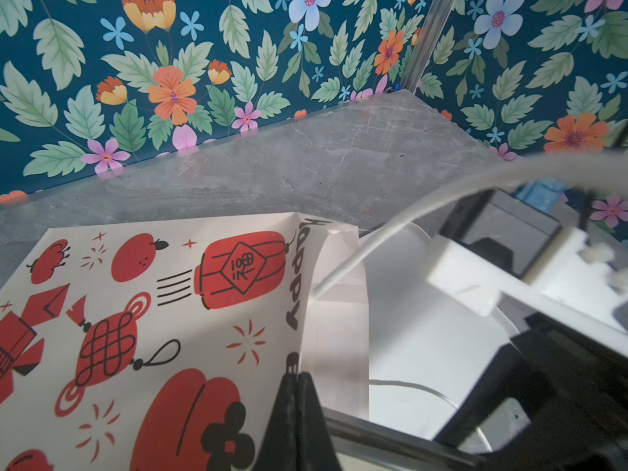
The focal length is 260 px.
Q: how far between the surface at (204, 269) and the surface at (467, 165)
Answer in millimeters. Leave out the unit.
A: 550
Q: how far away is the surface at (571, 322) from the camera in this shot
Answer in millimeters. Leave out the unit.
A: 104
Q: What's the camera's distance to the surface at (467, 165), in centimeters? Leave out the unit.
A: 54.7
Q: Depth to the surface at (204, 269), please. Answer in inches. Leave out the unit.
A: 7.2
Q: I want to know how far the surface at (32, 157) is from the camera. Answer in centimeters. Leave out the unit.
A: 34.0
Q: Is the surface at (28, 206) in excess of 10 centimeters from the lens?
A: Yep
